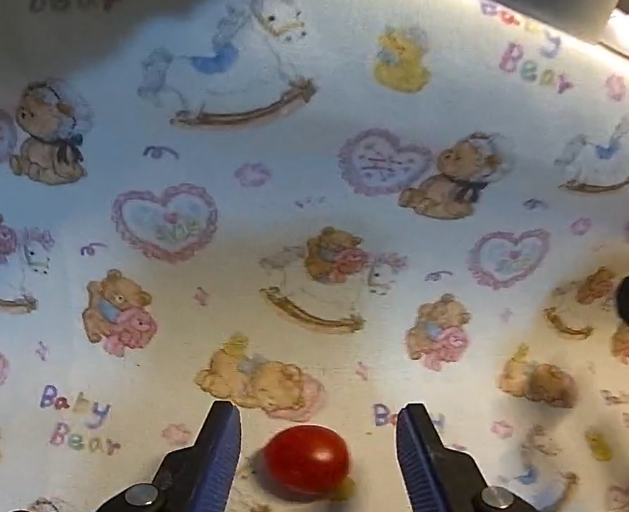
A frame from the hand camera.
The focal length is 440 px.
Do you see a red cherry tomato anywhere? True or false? True
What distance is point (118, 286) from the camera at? It's about 15.2 centimeters away.
